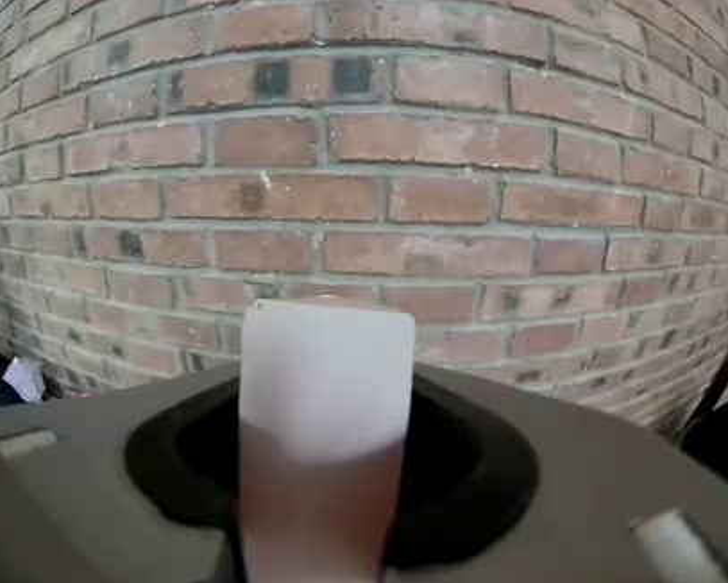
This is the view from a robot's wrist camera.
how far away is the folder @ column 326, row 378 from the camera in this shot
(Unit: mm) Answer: Roughly 65 mm.
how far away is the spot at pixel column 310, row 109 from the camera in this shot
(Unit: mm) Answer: Roughly 213 mm.
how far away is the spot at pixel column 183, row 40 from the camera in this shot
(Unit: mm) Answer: Roughly 163 mm.
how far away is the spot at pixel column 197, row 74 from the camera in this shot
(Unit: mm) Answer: Roughly 184 mm.
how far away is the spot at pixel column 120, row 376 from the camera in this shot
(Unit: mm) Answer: Roughly 366 mm.
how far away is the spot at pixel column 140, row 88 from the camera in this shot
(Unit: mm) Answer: Roughly 181 mm.
